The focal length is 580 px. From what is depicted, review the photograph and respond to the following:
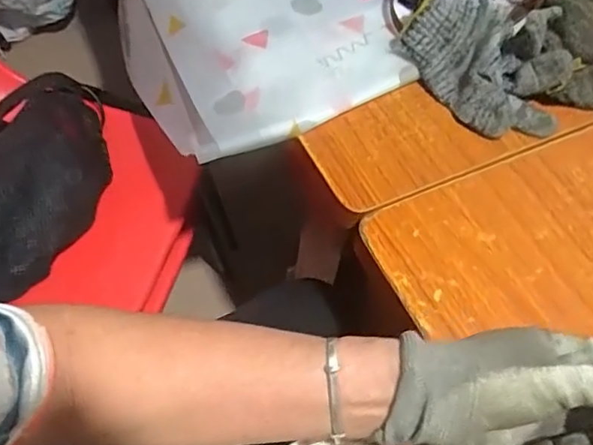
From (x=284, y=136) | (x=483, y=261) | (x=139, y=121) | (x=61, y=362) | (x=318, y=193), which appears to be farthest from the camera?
(x=318, y=193)

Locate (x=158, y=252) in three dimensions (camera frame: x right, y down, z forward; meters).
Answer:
(-0.164, 0.036, 0.676)

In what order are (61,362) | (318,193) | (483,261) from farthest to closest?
1. (318,193)
2. (483,261)
3. (61,362)

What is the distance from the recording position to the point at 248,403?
1.090 ft

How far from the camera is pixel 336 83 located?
1.750ft

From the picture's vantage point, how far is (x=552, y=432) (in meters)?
0.355

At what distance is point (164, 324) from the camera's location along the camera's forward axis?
0.337m

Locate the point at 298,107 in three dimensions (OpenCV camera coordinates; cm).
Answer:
(0.1, -9.8, 50.1)

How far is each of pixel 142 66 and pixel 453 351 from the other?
0.470 metres

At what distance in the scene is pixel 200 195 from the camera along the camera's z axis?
97.7 cm

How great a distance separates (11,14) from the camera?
4.126 feet

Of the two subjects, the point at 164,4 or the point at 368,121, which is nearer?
the point at 368,121

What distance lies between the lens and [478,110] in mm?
518

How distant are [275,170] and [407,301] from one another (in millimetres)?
539

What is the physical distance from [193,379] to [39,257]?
0.374m

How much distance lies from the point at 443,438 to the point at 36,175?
47.8 centimetres

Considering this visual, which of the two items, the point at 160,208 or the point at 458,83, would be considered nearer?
the point at 458,83

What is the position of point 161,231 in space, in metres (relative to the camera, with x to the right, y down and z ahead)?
(-0.161, 0.011, 0.684)

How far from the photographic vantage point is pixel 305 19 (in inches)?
22.78

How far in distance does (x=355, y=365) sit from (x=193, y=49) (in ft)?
1.242

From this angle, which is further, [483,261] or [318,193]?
[318,193]

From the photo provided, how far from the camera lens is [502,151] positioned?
0.518m

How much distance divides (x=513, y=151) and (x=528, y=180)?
1.23 inches
